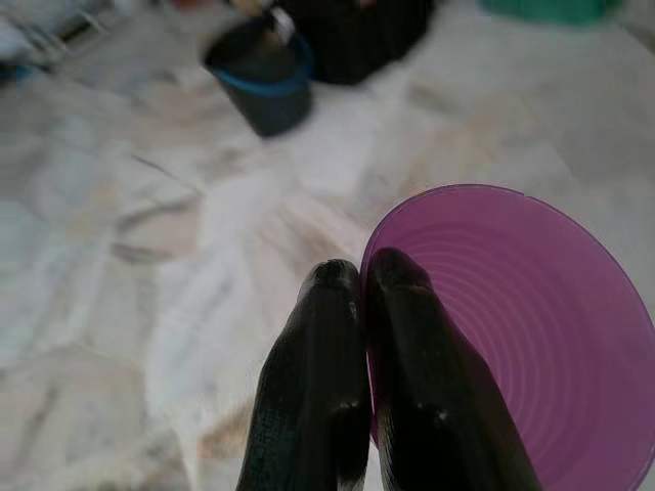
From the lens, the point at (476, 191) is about 0.127 m away.
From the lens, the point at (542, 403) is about 0.118 m away.
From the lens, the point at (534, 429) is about 0.114 m away.
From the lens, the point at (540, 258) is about 0.127 m away.
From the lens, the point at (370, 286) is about 0.082 m away.
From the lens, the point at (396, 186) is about 1.036 m away.
